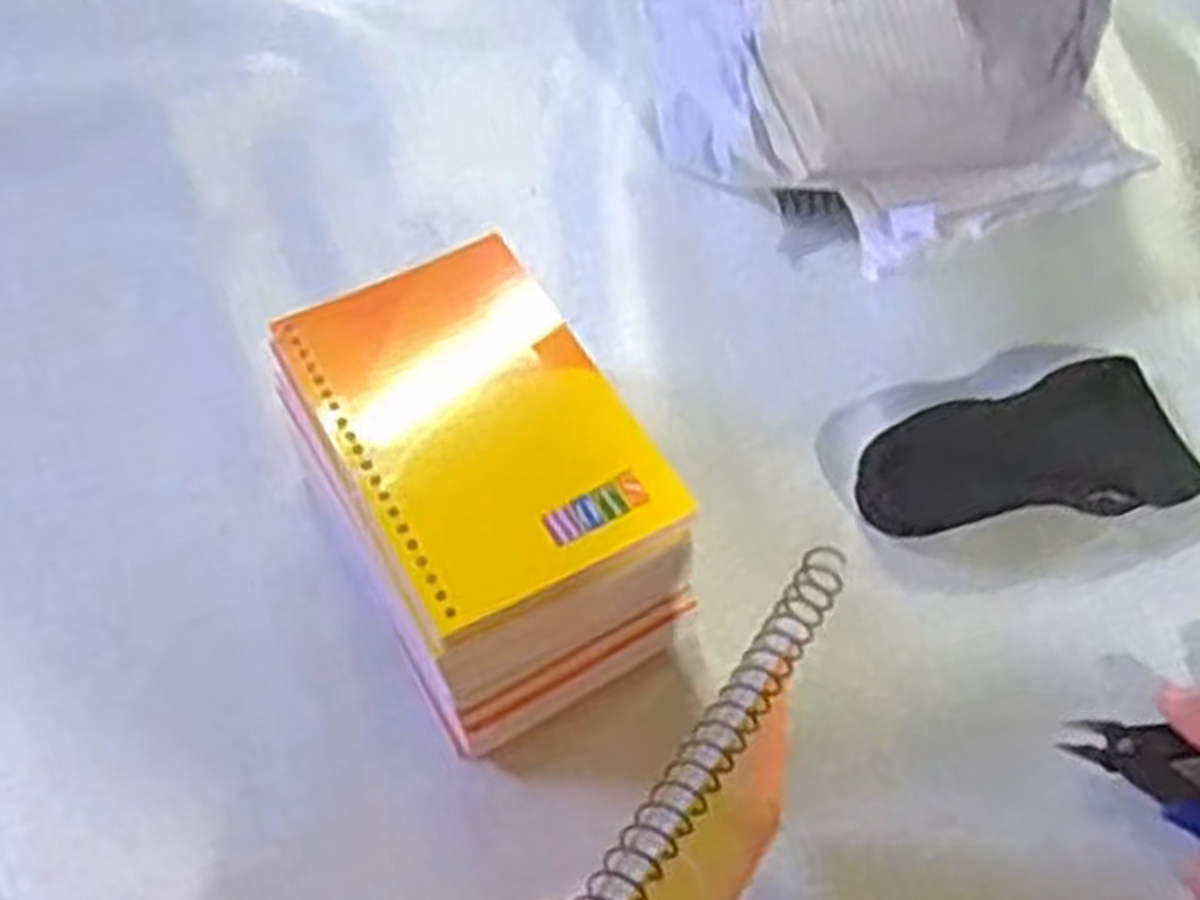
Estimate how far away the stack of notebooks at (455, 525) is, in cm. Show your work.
Endpoints: (401, 270), (610, 683)
True span ≈ 14.7 cm
Span in the image = sqrt((610 - 401)^2 + (683 - 270)^2) = 463 px
Focal length ≈ 1310 px
Depth = focal length * true span / span in the image = 1310 * 14.7 / 463 = 41.6 cm
